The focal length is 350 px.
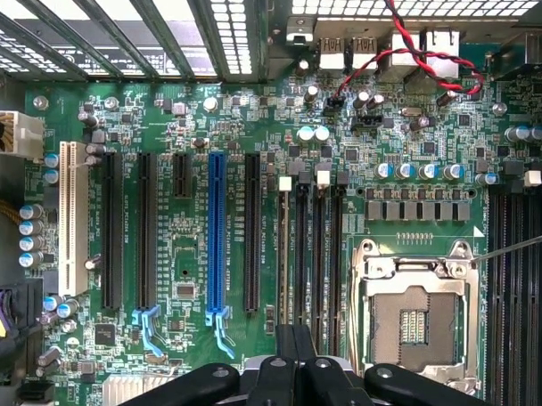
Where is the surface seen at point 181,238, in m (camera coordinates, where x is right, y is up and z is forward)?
(-0.053, -0.021, 0.208)

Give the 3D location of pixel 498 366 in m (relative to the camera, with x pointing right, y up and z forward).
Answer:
(0.136, -0.098, 0.209)

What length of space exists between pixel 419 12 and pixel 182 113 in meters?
0.135

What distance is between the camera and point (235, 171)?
8.22 inches

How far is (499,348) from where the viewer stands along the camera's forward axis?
209 millimetres

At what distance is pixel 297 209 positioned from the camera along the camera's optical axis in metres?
0.206

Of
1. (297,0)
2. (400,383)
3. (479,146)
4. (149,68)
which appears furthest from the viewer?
(479,146)

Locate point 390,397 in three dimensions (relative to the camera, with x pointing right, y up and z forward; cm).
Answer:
(3.0, -4.8, 8.6)

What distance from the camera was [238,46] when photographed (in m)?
0.161

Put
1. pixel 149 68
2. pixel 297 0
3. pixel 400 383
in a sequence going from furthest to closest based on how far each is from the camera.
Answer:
pixel 149 68, pixel 297 0, pixel 400 383

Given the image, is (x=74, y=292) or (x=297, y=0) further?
(x=74, y=292)

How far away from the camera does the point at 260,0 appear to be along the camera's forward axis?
0.410ft

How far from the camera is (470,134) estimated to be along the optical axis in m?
0.210

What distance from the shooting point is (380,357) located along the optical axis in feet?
0.679

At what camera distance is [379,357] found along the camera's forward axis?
20.7cm

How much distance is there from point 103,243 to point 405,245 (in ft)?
0.578

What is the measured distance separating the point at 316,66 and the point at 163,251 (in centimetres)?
14.0

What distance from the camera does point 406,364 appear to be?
207 mm

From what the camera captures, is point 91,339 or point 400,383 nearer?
point 400,383

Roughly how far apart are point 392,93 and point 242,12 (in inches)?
4.54

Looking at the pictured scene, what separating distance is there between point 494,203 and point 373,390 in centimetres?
16.6

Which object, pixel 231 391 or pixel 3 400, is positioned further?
pixel 3 400
